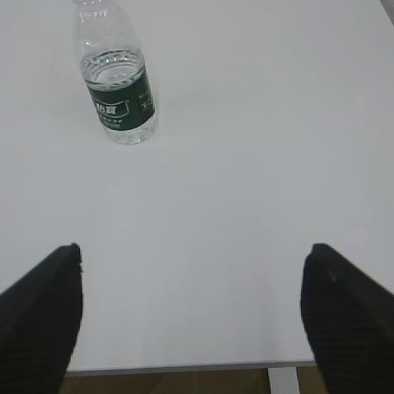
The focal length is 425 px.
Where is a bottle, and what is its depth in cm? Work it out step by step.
Location: (114, 73)
Opposite edges: (79, 66), (141, 50)
Apparent size = √((141 − 79)² + (66 − 50)²) = 64 px
Physical size ≈ 5.3 cm
Distance from the camera = focal length × physical size ÷ apparent size = 425 × 5.3 ÷ 64 = 35.2 cm
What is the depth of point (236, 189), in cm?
40.8
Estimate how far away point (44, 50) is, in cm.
55.2
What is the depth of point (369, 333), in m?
0.082
